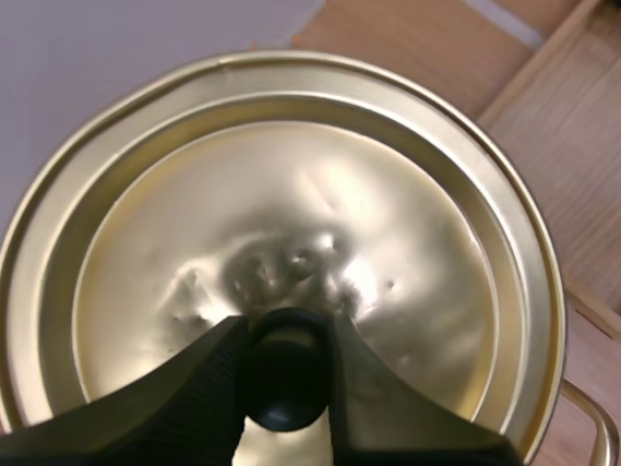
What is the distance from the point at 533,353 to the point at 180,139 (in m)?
0.133

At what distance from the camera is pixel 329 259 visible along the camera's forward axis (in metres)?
0.143

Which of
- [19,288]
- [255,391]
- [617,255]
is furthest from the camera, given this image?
[617,255]

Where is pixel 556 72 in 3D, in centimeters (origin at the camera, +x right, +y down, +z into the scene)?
(16.7, -11.0, 27.7)

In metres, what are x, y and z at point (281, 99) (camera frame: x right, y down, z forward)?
(-0.009, -0.042, 0.133)

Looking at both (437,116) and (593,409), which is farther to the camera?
(593,409)

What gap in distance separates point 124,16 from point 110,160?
0.267 meters

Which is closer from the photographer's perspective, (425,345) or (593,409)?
(425,345)

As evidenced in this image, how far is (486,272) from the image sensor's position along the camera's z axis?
0.138 metres

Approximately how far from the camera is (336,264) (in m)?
0.143

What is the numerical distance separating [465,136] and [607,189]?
0.653 feet

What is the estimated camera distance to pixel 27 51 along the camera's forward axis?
0.354 m

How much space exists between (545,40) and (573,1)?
3.5cm

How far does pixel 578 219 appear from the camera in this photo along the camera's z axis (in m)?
0.267

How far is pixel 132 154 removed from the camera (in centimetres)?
13.9

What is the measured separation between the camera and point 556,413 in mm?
268

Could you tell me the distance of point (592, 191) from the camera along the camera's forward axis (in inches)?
10.51

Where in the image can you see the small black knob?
(288,384)
